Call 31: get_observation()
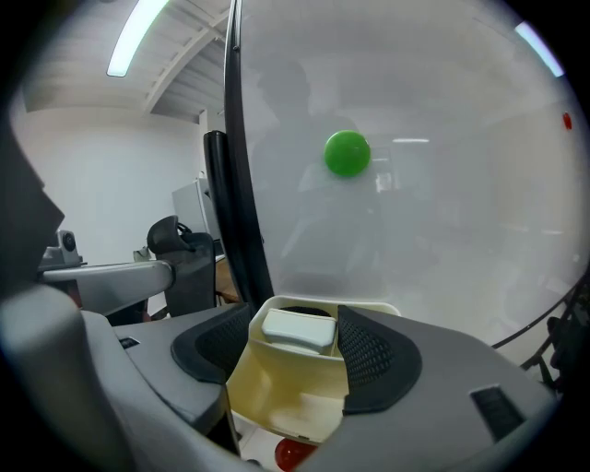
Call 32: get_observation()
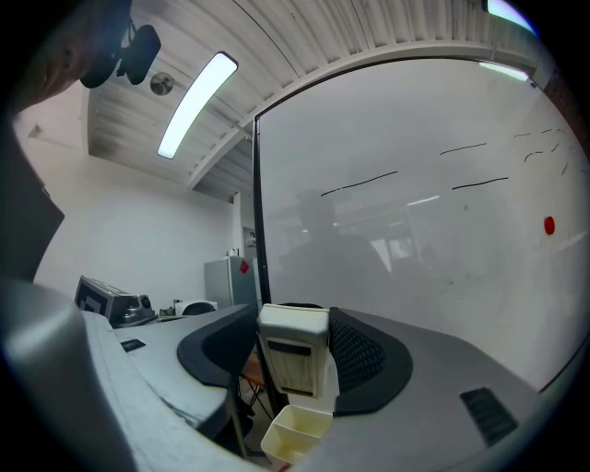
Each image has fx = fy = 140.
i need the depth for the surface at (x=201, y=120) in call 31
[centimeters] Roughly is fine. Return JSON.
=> {"answer_cm": 177}
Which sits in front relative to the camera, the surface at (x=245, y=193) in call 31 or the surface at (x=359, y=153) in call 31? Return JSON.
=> {"answer": "surface at (x=359, y=153) in call 31"}
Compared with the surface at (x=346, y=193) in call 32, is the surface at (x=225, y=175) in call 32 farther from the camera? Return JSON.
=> {"answer": true}
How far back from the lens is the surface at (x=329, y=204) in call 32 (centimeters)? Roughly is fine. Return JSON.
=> {"answer_cm": 22}
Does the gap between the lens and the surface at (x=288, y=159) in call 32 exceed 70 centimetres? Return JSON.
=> {"answer": false}
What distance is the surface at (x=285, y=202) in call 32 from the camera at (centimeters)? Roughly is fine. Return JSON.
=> {"answer_cm": 26}
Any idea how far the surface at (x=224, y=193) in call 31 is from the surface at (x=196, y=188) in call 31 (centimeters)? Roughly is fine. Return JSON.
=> {"answer_cm": 180}
